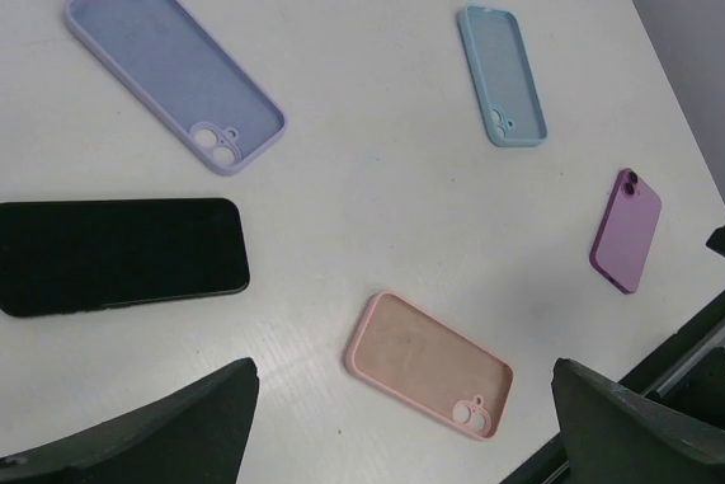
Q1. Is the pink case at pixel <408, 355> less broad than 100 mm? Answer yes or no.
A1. Yes

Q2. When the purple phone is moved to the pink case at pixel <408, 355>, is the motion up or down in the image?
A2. Down

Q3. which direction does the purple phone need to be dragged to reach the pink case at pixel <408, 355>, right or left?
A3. Left

